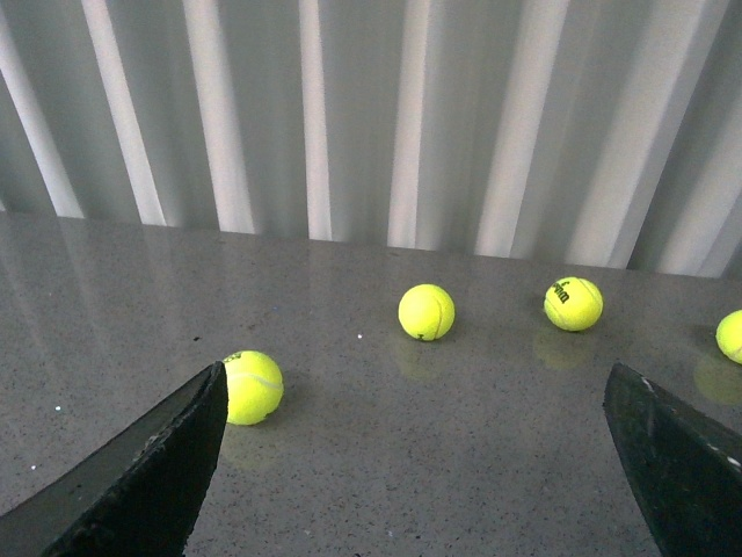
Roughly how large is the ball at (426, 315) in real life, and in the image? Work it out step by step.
Actual size ≈ 6.5 cm
Edge pixels: (426, 284), (426, 340)
Apparent size = 340 - 284 = 56 px
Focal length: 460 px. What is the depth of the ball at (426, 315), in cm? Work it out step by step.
Distance from the camera = focal length × actual size / apparent size = 460 × 6.5 / 56 = 53.4 cm
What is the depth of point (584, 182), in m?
0.688
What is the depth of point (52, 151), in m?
0.760
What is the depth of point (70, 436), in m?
0.407
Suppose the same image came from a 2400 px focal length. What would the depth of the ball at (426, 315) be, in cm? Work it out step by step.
Distance from the camera = focal length × actual size / apparent size = 2400 × 6.5 / 56 = 278.6 cm
